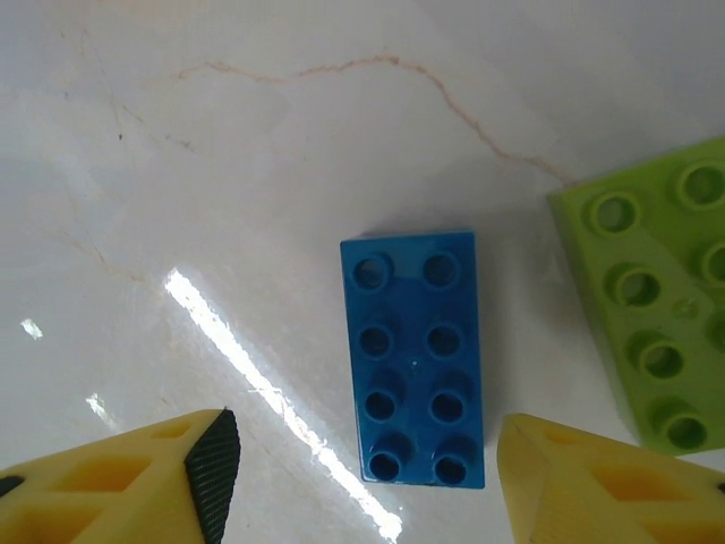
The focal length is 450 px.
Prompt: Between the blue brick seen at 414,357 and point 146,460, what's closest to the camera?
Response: point 146,460

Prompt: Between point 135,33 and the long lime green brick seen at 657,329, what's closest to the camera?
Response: long lime green brick seen at 657,329

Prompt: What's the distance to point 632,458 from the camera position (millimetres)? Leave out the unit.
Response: 70

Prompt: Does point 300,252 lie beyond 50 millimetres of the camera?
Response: Yes.

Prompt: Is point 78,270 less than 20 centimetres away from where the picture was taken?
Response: Yes.

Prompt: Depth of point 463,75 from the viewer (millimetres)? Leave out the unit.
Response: 110

